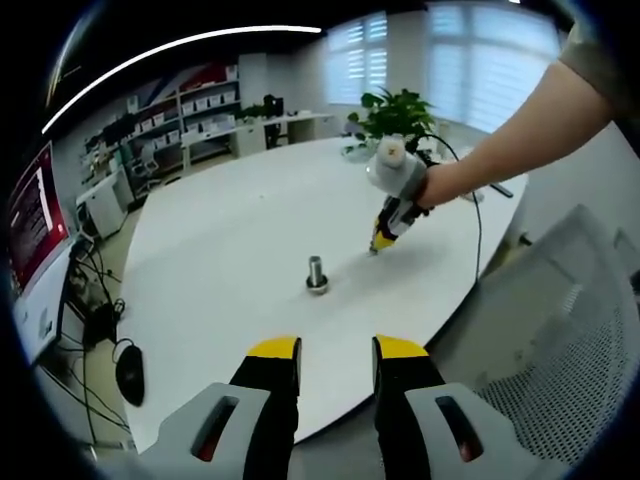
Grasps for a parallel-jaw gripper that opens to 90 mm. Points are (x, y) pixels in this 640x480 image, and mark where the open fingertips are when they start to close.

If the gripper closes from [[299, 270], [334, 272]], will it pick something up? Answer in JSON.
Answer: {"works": true}

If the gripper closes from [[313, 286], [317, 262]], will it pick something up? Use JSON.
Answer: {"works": true}

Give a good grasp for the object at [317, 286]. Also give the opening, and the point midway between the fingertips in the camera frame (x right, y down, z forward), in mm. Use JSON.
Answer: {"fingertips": [[303, 275], [329, 275]], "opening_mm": 41, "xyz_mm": [-28, 50, 332]}

